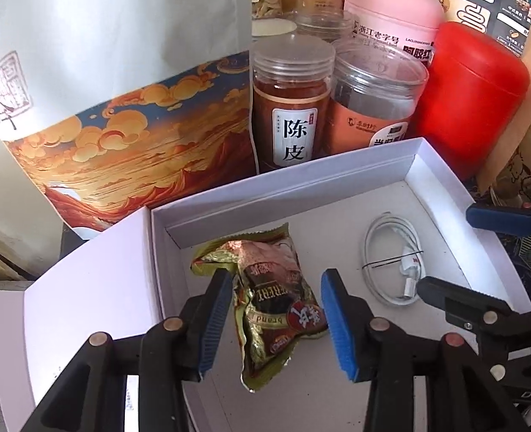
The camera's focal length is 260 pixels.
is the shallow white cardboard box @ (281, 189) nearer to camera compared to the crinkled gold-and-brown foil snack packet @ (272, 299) No.
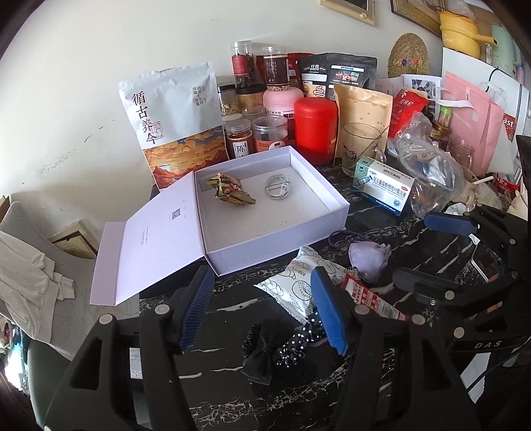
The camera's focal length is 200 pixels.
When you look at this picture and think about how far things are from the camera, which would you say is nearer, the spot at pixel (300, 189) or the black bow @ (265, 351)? The black bow @ (265, 351).
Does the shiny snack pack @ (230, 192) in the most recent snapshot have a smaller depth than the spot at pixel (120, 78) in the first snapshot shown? No.
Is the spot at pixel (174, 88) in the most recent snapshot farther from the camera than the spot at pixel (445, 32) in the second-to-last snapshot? Yes.
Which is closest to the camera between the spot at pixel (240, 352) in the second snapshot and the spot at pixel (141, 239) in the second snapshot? The spot at pixel (240, 352) in the second snapshot.
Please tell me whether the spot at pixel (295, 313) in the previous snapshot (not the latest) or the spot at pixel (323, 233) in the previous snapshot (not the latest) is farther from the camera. The spot at pixel (323, 233) in the previous snapshot (not the latest).
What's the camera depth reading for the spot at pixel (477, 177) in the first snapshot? 8.8 inches.
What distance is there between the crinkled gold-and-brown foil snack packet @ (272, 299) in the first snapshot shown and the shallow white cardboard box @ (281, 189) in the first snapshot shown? 3.4 inches.
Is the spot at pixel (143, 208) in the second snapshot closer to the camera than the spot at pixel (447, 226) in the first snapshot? No.
